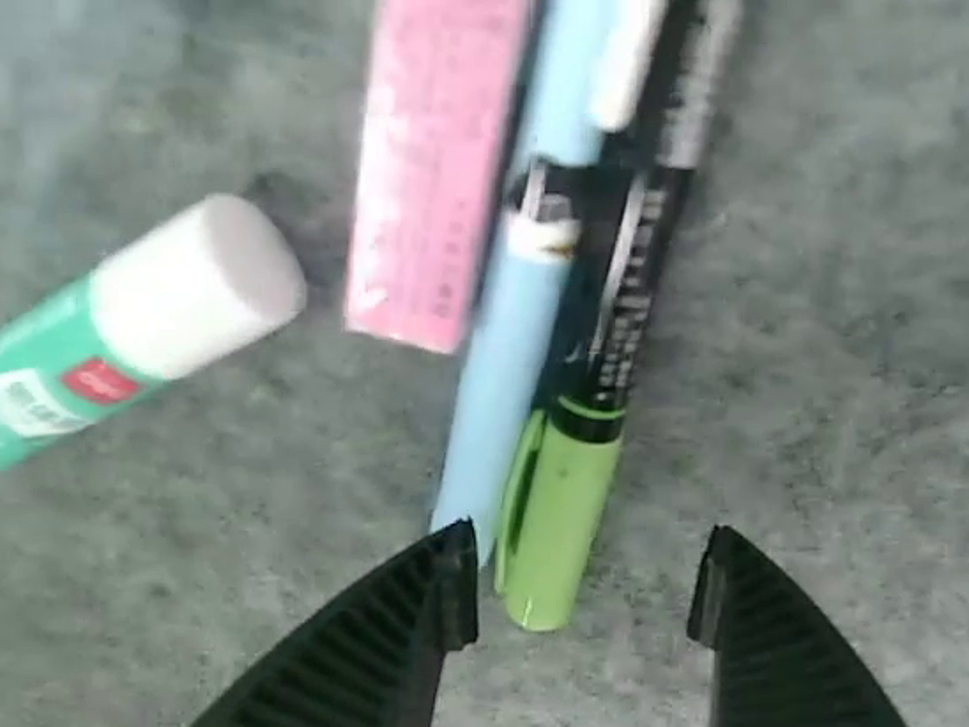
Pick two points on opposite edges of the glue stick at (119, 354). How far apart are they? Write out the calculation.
True size ≈ 1.9 cm
Edges: (79, 278), (142, 397)
Apparent size = sqrt((142 - 79)^2 + (397 - 278)^2) = 135 px
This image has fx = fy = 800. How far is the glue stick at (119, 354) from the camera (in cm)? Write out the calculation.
Distance from the camera = focal length * true size / apparent size = 800 * 1.9 / 135 = 11.3 cm
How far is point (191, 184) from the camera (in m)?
0.12
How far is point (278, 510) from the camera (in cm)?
14.9
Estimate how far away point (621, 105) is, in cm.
9.8
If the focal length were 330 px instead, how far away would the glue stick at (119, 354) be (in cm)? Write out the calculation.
Distance from the camera = focal length * true size / apparent size = 330 * 1.9 / 135 = 4.6 cm
